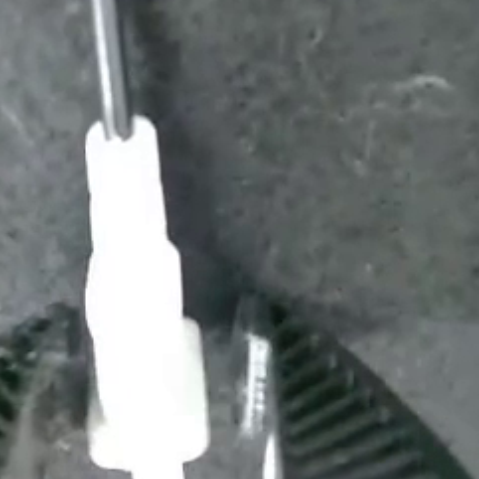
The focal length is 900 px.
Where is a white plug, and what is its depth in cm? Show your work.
Position in the image: (148, 422)
Opposite edges: (88, 320), (183, 317)
Span in the image = √((183 − 88)² + (320 − 317)²) = 95 px
Physical span ≈ 1.1 cm
Distance = focal length × physical span ÷ span in the image = 900 × 1.1 ÷ 95 = 10.4 cm
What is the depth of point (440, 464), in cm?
9.4
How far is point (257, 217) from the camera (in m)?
0.11
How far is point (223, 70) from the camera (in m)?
0.10
